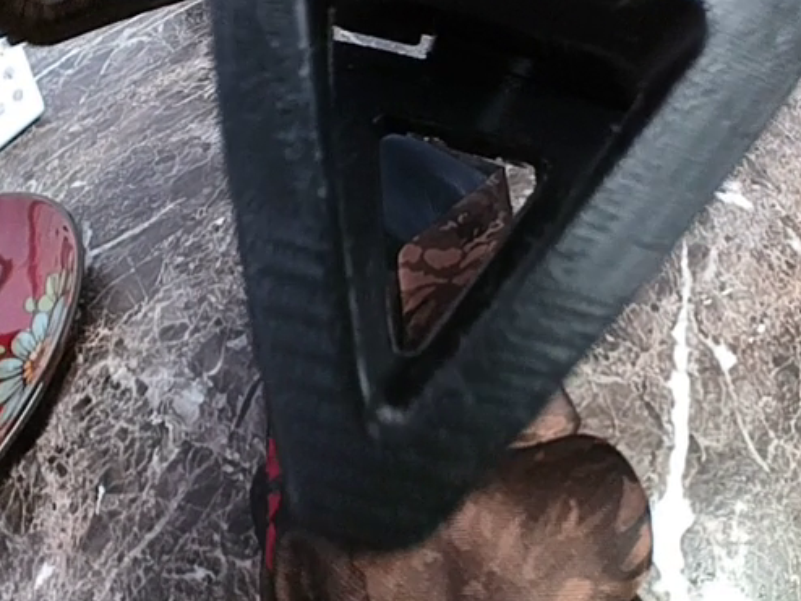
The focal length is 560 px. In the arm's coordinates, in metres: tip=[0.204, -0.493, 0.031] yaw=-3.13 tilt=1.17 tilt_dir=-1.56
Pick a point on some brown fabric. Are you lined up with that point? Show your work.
Brown fabric: at (555, 520)
Spot straight below the gripper: (473, 554)
Error right in the picture ≈ 0.009 m
Error up in the picture ≈ -0.006 m (measured in the arm's xy plane; from this camera angle, the point appears above the landing spot)
Picture right, in the arm's axes = (cos(yaw), sin(yaw)) = (cos(-3.13), sin(-3.13)) = (-1.000, -0.012)
Picture up, in the arm's axes = (-sin(yaw), cos(yaw)) = (0.012, -1.000)
Move = error right * picture right + error up * picture up = 0.009 * (-1.000, -0.012) + (-0.006) * (0.012, -1.000) = (-0.009, 0.006) m
Target = tip + move = (0.204, -0.493) + (-0.009, 0.006) = (0.195, -0.487) m
Length of the move = sqrt((-0.009)^2 + 0.006^2) = 0.011 m
Lined up (within 0.02 m)? 0.011 < 0.02, so yes
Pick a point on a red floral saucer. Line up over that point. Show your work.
Red floral saucer: at (31, 277)
Spot straight below the gripper: (473, 554)
Error right in the picture ≈ -0.164 m
Error up in the picture ≈ 0.086 m
Picture right, in the arm's axes = (cos(yaw), sin(yaw)) = (cos(-3.13), sin(-3.13)) = (-1.000, -0.012)
Picture up, in the arm's axes = (-sin(yaw), cos(yaw)) = (0.012, -1.000)
Move = error right * picture right + error up * picture up = -0.164 * (-1.000, -0.012) + 0.086 * (0.012, -1.000) = (0.165, -0.084) m
Target = tip + move = (0.204, -0.493) + (0.165, -0.084) = (0.369, -0.577) m
Length of the move = sqrt(0.165^2 + (-0.084)^2) = 0.185 m
Lined up before the move (within 0.02 m)? 0.185 >= 0.02, so no
